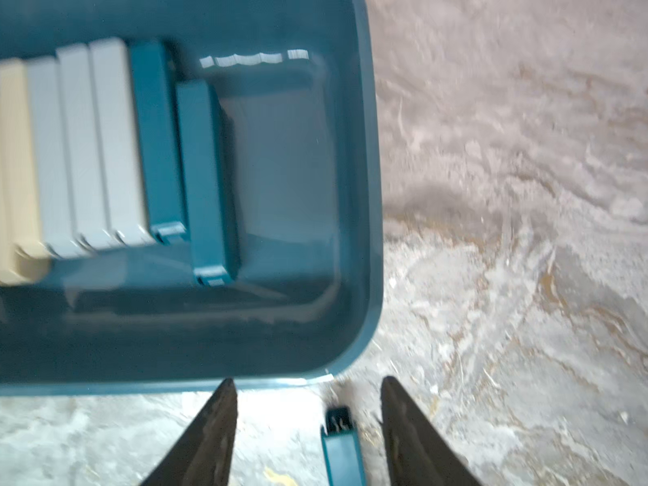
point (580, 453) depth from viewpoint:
22.1 centimetres.
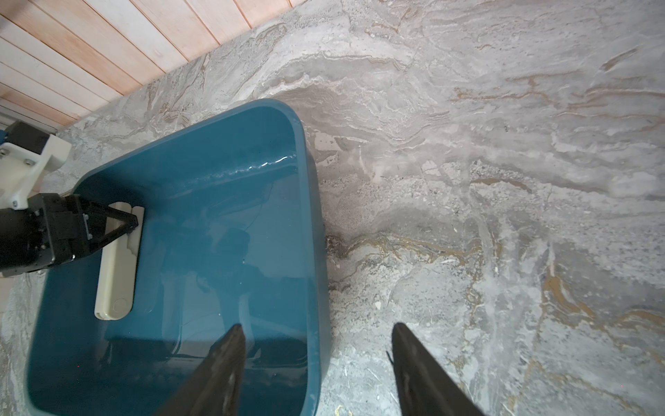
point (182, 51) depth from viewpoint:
40.5 centimetres.
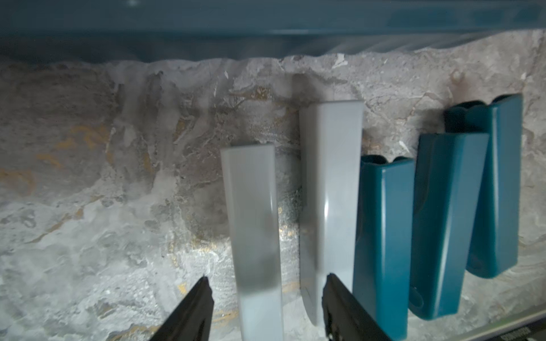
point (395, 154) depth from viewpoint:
15.0 centimetres.
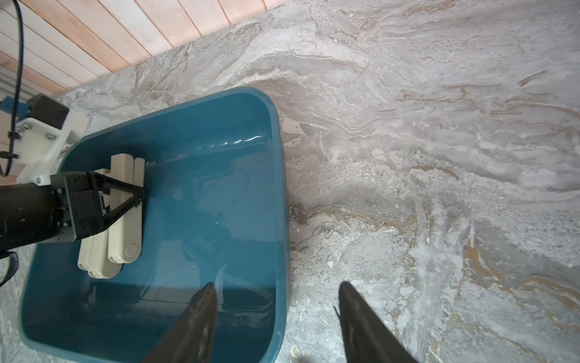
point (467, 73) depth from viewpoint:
20.9 centimetres.
